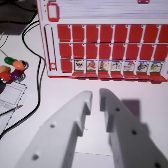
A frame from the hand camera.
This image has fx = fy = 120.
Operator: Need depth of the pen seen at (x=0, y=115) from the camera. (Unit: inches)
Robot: The depth is 12.4 inches.
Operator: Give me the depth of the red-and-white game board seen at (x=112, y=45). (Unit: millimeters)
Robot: Estimated at 275 millimeters.
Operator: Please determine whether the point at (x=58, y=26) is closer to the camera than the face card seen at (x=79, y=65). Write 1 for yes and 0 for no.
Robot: 1
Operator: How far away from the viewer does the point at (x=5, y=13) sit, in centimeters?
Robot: The point at (x=5, y=13) sits about 41.6 centimeters away.
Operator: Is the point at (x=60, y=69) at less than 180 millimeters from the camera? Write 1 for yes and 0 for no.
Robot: 0
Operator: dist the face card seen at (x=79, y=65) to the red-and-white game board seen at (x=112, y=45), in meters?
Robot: About 0.093 meters, straight-line.
